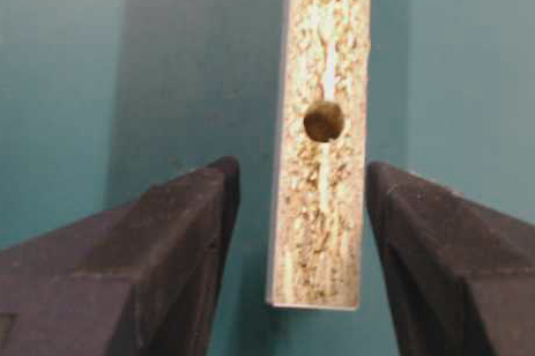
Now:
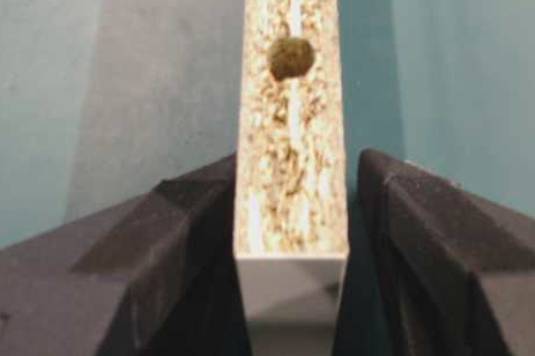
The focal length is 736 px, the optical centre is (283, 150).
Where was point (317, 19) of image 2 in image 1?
moved
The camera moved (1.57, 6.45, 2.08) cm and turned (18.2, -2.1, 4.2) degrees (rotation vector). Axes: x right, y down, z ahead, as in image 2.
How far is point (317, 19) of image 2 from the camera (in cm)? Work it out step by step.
Match in image 1: it moved, so can't triangulate
Estimated depth ~ 12.3 cm
